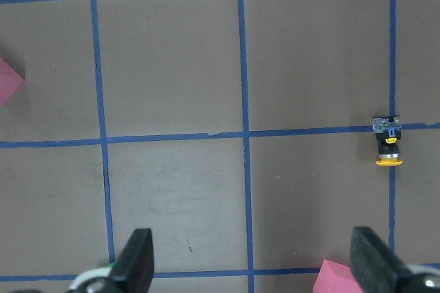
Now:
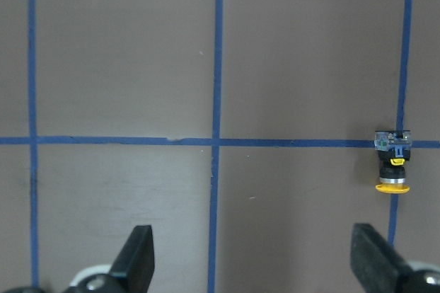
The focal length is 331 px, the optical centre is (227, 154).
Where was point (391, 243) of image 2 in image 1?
[391, 207]
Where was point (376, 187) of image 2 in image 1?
[376, 162]
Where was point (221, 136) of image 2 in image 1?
[249, 129]
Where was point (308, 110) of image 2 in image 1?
[318, 104]
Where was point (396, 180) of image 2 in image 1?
[391, 155]
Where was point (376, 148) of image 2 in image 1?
[374, 131]
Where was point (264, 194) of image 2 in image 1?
[287, 173]
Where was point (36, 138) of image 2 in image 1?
[106, 139]
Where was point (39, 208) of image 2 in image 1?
[111, 194]
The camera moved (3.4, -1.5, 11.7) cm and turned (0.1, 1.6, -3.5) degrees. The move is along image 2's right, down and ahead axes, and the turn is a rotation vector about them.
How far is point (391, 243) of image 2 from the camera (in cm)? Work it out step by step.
In image 1: (391, 207)
Lens distortion: small
Corrected for the turn = (391, 207) rotated by (-0.1, -1.6, 3.5) degrees = (376, 216)
Disparity in y = 216 − 243 = -27 px
Pixels from centre = 216 − 154 = 62 px
Depth = (focal length × move down − pixels from centre × move ahead) ÷ disparity = (331 × (-1.5) − 62 × 11.7) ÷ (-27) = (-496.5 − 725.4) ÷ (-27) = -1221.9 ÷ (-27) = 45.3 cm
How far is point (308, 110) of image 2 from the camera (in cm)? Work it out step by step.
In image 1: (318, 104)
Lens distortion: small
Corrected for the turn = (318, 104) rotated by (-0.1, -1.6, 3.5) degrees = (311, 110)
Disparity in x = 311 − 308 = 3 px, too small to triangulate
Depth by eye ≈ 42.8 cm
